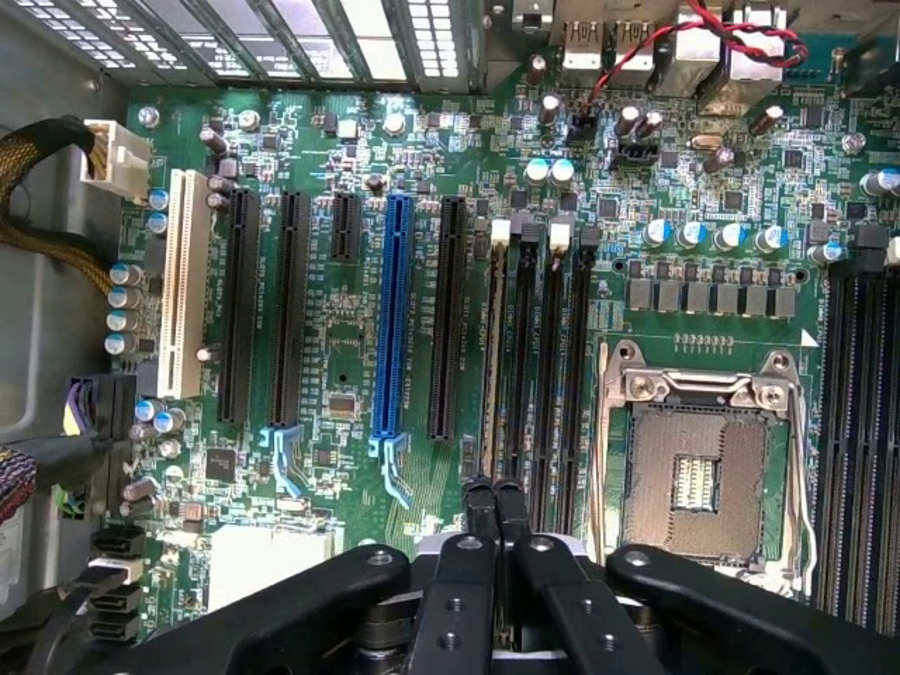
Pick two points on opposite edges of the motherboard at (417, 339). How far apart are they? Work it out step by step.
Physical size ≈ 27.2 cm
Opposite edges: (119, 357), (826, 316)
Size in the image = √((826 − 119)² + (357 − 316)²) = 708 px
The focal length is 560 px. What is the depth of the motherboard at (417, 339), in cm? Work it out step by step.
Distance = focal length × physical size / size in the image = 560 × 27.2 / 708 = 21.5 cm
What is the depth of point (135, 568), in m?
0.216
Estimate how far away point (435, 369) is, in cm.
20.8
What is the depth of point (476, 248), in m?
0.211
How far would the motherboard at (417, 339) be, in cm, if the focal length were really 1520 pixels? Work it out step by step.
Distance = focal length × physical size / size in the image = 1520 × 27.2 / 708 = 58.4 cm
